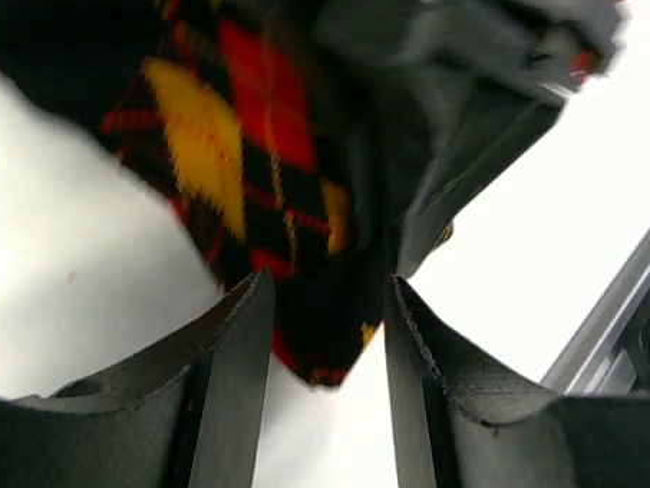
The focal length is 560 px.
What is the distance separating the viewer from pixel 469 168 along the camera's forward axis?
167mm

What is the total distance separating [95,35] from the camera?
166mm

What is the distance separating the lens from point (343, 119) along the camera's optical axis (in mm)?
146

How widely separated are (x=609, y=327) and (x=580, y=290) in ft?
0.105

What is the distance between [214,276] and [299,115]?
0.193ft

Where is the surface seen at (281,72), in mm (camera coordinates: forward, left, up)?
(165, 13, 51)

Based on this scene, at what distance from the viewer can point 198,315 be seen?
0.182 meters

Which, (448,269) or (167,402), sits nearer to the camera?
(167,402)

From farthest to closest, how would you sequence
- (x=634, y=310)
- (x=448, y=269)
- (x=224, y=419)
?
(x=634, y=310)
(x=448, y=269)
(x=224, y=419)

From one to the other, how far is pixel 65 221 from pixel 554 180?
0.824 feet

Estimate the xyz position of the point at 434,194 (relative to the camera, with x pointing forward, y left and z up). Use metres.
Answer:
(0.161, -0.032, 0.014)

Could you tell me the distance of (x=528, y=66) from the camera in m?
0.124

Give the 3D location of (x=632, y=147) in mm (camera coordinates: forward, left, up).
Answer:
(367, -208, 66)

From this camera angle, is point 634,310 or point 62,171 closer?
point 62,171

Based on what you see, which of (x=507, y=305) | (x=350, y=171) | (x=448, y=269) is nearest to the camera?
(x=350, y=171)

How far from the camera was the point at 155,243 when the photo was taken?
0.580ft

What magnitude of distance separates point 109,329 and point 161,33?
9.1 centimetres

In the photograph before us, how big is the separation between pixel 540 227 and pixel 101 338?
0.733 ft

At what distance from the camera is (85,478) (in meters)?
0.055

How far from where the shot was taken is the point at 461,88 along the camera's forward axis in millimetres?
118

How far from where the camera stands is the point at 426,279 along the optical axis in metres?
0.241

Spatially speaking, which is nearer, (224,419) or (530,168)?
(224,419)

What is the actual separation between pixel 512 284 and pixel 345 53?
0.206m
